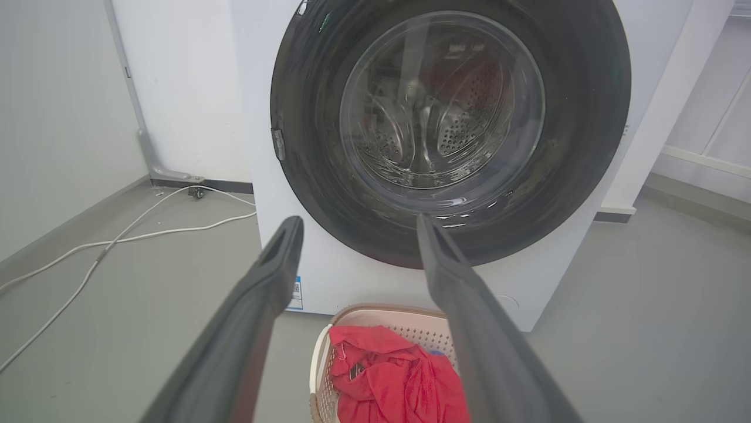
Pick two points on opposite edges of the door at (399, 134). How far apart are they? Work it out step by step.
Physical size: about 48.4 cm
Edges: (271, 134), (621, 134)
Size in pixels = 621 - 271 = 350 px
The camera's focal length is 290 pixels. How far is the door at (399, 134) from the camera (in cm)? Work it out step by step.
Distance = focal length * physical size / size in pixels = 290 * 48.4 / 350 = 40.1 cm
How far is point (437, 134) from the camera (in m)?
0.493
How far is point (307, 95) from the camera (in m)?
0.401
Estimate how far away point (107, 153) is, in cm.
93.6
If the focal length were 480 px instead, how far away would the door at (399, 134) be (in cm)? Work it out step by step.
Distance = focal length * physical size / size in pixels = 480 * 48.4 / 350 = 66.4 cm
